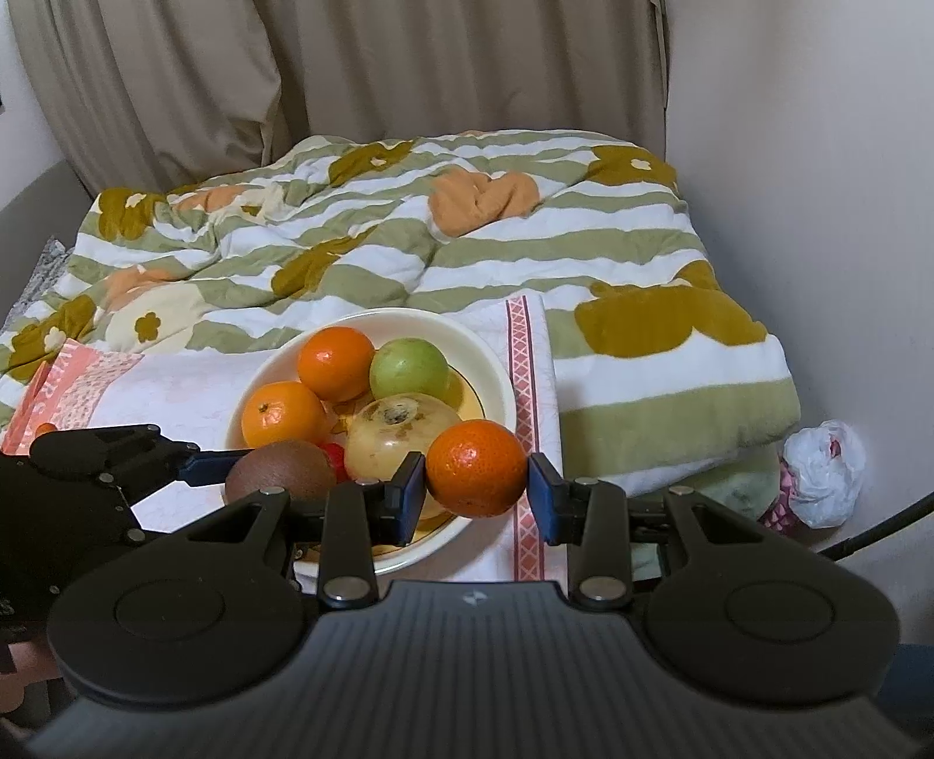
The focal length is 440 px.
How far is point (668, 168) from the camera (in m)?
0.897
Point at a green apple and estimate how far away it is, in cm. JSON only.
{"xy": [407, 365], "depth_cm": 26.7}
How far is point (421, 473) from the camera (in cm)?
12.9
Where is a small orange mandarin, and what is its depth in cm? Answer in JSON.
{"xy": [474, 465], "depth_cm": 12.8}
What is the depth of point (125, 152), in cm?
108.5
